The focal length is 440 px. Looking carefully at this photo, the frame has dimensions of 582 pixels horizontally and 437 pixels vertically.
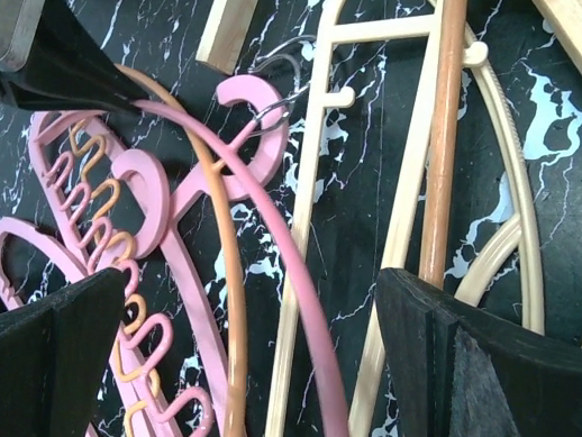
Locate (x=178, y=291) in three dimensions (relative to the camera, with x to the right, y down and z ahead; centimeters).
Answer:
(-7.7, 5.0, 29.7)

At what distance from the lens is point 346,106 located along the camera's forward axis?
21.8cm

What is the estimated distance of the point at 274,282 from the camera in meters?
0.251

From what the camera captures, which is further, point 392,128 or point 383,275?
point 392,128

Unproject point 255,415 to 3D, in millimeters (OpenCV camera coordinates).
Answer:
(-20, 112, 249)

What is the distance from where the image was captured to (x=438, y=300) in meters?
0.110

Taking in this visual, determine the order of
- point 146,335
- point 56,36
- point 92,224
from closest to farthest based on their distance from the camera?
point 56,36 → point 146,335 → point 92,224

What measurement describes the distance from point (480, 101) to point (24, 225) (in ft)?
1.350

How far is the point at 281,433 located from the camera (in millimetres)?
219

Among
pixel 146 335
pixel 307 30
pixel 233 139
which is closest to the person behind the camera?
pixel 307 30

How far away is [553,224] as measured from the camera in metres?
0.177

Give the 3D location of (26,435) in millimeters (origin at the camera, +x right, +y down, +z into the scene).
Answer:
(-53, 43, 84)

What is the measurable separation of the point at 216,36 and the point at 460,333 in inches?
9.34

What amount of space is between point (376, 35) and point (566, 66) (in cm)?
8.1

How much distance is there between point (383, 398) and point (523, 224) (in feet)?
0.329

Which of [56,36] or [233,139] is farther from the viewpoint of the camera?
[233,139]

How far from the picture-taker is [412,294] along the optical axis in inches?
4.58

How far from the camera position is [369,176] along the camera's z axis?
22.4cm

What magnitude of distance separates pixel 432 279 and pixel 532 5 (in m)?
0.124

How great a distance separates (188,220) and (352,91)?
0.144 meters

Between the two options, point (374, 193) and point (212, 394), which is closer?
point (374, 193)

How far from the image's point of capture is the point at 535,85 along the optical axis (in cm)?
18.6

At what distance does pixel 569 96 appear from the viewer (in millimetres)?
178
